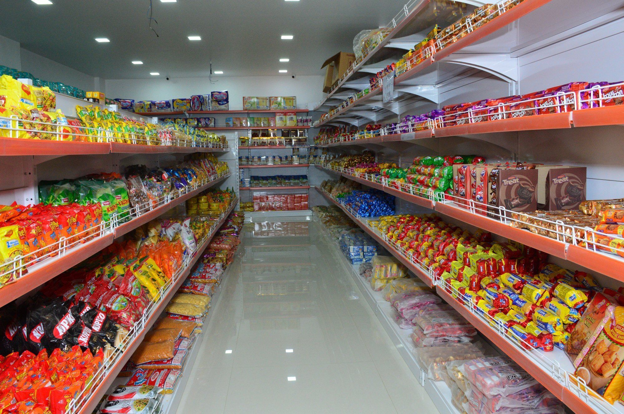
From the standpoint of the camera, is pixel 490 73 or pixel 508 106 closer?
pixel 508 106

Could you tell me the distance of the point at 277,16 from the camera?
15.7 ft

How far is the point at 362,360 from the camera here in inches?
107

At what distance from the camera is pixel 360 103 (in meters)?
4.19

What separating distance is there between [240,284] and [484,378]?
3.02 metres

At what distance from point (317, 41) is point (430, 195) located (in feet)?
14.0

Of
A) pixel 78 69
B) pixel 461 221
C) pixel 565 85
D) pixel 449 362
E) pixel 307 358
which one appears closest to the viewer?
pixel 565 85

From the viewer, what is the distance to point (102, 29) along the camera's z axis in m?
5.14

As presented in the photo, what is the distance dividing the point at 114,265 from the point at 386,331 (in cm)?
200

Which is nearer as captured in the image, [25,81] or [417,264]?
[25,81]

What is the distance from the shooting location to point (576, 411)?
116 cm

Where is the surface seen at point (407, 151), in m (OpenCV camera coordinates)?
(1.03, -0.61, 4.30)

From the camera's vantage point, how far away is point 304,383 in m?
2.48

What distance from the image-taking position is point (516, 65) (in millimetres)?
2230

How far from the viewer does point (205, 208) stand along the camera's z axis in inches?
217

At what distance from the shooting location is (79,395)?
141 centimetres

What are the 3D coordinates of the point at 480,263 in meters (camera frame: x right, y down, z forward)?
(0.89, 0.30, 2.09)

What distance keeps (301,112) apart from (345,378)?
7.09 meters

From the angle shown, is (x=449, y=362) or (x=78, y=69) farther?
(x=78, y=69)

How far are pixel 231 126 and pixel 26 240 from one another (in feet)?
24.6

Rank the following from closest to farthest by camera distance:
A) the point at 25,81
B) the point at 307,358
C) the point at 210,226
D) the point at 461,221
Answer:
the point at 25,81 → the point at 307,358 → the point at 461,221 → the point at 210,226

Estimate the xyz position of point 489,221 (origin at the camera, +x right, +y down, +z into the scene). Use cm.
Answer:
(76, 6, 170)

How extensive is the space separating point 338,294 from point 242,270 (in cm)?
142
